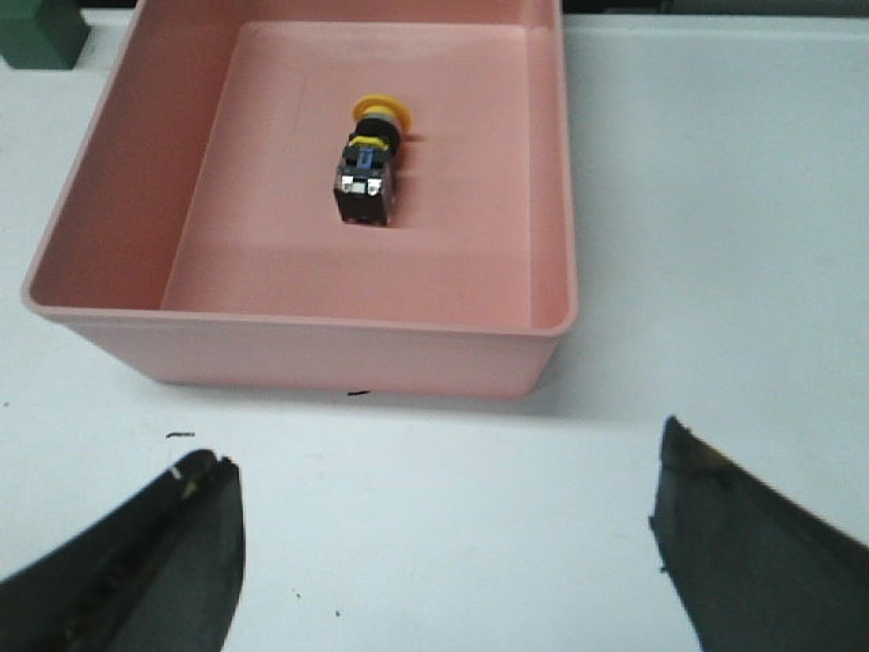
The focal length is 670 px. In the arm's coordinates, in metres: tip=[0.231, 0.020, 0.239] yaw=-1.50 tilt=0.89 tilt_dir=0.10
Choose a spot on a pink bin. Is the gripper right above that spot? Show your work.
Pink bin: at (200, 254)
Where the gripper would land: (469, 628)
Error right in the image ≈ -0.155 m
Error up in the image ≈ 0.208 m
Image right, in the arm's axes = (cos(yaw), sin(yaw)) = (cos(-1.50), sin(-1.50)) = (0.071, -0.997)
Image up, in the arm's axes = (-sin(yaw), cos(yaw)) = (0.997, 0.071)
Move = error right × image right + error up × image up = -0.155 × (0.071, -0.997) + 0.208 × (0.997, 0.071) = (0.196, 0.169) m
Goal = tip + move = (0.231, 0.020) + (0.196, 0.169) = (0.427, 0.189) m
Length of the move = √(0.196² + 0.169²) = 0.259 m
Lined up (within 0.02 m)? 0.259 ≥ 0.02, so no
